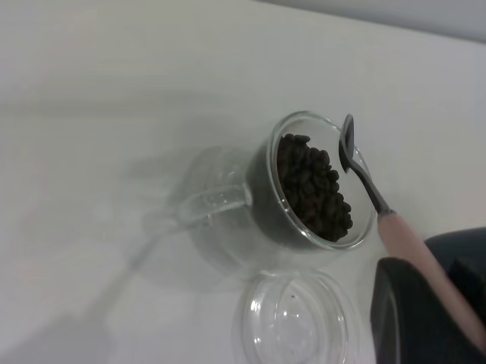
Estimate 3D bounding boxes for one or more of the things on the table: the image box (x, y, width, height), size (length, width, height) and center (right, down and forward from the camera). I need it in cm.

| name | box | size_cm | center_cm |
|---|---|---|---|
| clear glass mug | [178, 111, 197, 139] | [10.6, 8.3, 7.7] | [1.9, 1.8, 29.1] |

